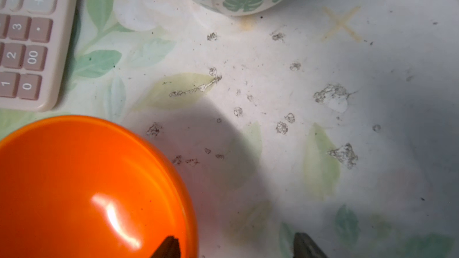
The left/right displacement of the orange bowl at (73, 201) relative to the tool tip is 0.10 meters left.
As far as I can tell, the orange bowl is 0.12 meters from the camera.
